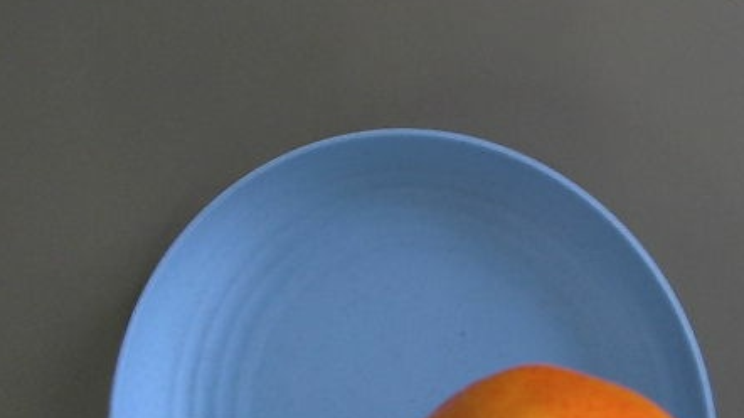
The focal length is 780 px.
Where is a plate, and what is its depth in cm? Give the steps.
Position in the image: (377, 270)
Opposite edges: (120, 357), (663, 279)
Span in pixels = sqrt((663 - 120)**2 + (357 - 279)**2) = 549 px
Physical span ~ 20.7 cm
Depth = focal length * physical span / span in pixels = 780 * 20.7 / 549 = 29.4 cm
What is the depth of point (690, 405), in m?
0.28
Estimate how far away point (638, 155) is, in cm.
31.2
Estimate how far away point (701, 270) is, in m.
0.30
